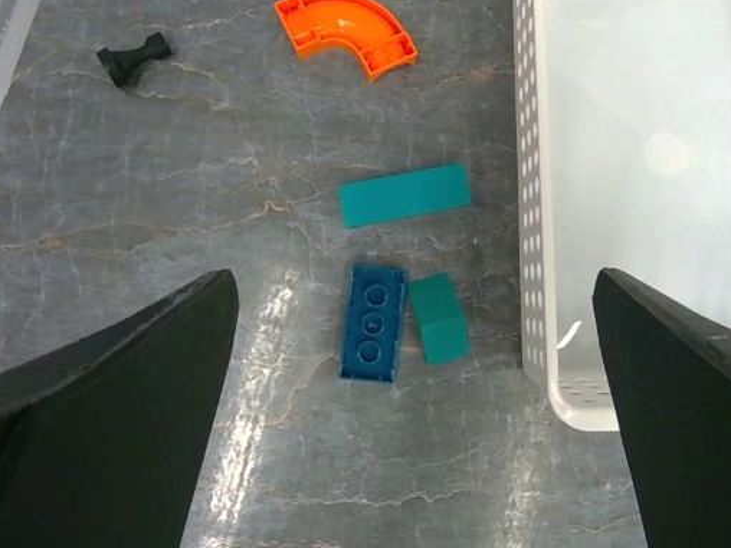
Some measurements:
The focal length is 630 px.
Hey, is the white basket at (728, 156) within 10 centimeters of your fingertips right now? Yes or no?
No.
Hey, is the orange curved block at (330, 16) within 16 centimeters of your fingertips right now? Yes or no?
No.
